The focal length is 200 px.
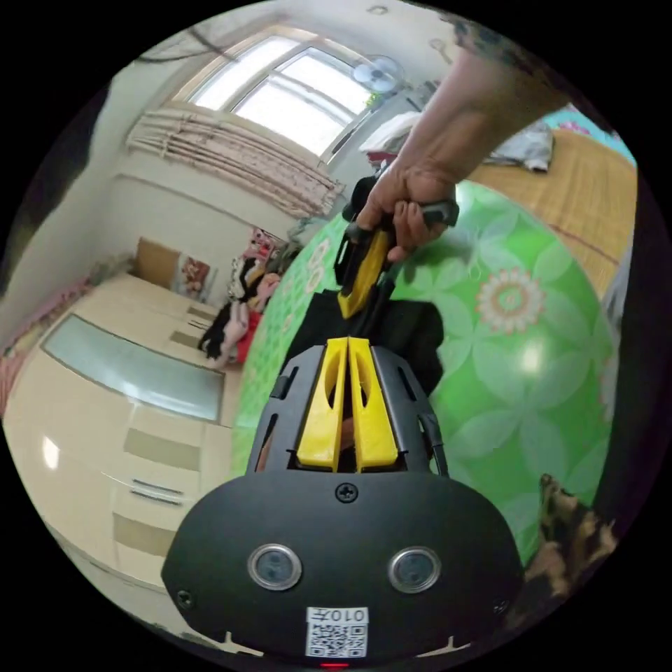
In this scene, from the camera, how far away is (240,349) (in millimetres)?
1410

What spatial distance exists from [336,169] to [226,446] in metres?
2.703

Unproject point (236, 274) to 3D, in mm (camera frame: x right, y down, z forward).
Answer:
(-1015, -691, 1759)

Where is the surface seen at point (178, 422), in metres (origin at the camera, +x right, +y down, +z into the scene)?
(-0.958, 0.476, 0.890)

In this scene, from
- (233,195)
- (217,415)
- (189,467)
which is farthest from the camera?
(233,195)

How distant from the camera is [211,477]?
2.553ft

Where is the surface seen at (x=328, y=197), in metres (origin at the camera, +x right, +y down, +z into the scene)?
(-0.097, -1.517, 1.734)

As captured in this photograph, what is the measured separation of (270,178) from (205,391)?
195.4cm

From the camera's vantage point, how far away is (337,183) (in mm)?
1695

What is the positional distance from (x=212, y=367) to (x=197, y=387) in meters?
0.251

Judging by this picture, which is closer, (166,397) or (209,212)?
(166,397)

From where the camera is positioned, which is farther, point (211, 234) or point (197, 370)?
point (211, 234)

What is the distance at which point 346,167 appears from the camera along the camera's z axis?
1.675 m

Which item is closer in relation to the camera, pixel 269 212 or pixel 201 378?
pixel 201 378

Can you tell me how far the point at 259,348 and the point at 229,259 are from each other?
1.759 m

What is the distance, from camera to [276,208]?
1784 millimetres

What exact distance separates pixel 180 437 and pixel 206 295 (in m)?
1.924

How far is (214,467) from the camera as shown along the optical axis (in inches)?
32.87

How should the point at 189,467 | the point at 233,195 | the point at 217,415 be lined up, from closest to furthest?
the point at 189,467
the point at 217,415
the point at 233,195

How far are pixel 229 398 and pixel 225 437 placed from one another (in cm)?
32.8

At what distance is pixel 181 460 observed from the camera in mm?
739

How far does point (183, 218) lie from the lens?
1.517 metres

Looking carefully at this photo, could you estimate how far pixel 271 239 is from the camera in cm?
199.4
